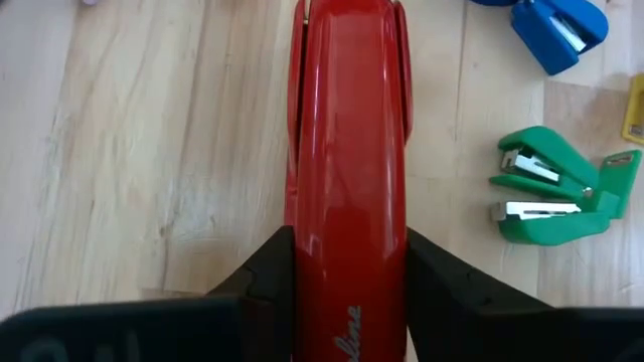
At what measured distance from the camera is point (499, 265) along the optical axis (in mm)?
146

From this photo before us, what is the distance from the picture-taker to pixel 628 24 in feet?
0.543

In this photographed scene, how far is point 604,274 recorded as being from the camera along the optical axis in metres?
0.151

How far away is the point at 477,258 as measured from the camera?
0.477 feet

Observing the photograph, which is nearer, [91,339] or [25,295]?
[91,339]

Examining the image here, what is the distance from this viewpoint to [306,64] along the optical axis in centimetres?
10.3

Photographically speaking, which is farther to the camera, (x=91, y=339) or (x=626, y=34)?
(x=626, y=34)

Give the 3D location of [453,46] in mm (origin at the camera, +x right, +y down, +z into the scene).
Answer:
(62, -66, 155)

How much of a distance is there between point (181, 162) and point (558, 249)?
17.4 centimetres

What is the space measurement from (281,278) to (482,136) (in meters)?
0.124

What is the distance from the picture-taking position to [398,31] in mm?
108

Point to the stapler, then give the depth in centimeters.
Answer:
[351,191], 8.7 centimeters

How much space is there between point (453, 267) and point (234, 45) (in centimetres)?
12.8

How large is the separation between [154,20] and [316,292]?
0.450 ft

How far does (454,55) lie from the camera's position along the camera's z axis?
154 millimetres

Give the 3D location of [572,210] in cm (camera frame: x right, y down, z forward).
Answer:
(10.5, 1.1, 13.7)

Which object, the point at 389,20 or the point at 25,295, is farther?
the point at 25,295

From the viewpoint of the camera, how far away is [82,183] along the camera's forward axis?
0.434 ft
